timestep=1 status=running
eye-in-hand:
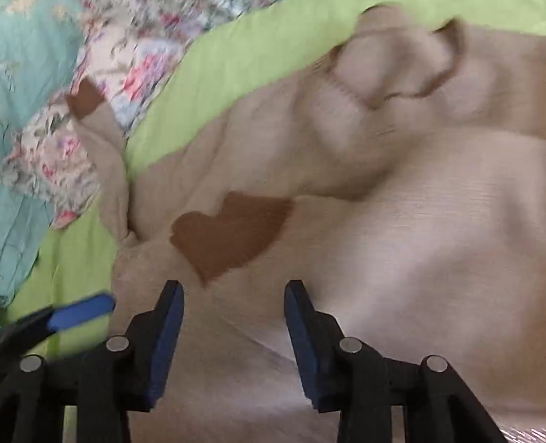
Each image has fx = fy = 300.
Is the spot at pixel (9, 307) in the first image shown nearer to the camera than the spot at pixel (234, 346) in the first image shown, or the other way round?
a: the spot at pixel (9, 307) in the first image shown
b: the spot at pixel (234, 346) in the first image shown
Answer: b
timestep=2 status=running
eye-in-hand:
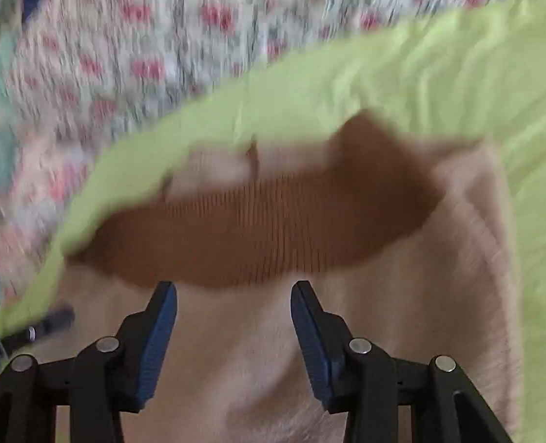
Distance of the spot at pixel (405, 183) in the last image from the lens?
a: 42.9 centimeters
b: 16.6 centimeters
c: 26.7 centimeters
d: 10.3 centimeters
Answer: b
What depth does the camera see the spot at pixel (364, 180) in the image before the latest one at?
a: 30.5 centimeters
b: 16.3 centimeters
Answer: b
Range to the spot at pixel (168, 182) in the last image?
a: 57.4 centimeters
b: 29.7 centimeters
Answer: b
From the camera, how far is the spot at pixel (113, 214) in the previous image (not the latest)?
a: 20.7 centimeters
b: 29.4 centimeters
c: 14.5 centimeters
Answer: b
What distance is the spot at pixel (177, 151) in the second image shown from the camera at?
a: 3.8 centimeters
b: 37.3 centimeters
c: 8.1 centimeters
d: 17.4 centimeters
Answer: b
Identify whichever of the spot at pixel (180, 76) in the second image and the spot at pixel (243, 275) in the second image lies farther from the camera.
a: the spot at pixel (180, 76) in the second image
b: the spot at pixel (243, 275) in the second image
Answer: a
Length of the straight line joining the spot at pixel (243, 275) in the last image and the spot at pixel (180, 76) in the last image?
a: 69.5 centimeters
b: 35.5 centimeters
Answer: b
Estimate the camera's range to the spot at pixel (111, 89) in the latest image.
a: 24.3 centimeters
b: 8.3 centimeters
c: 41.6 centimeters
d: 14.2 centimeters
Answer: c
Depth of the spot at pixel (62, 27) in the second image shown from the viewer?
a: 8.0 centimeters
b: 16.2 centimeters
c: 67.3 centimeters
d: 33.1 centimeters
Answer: d
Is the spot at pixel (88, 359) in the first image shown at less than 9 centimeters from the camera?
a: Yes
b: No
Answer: a
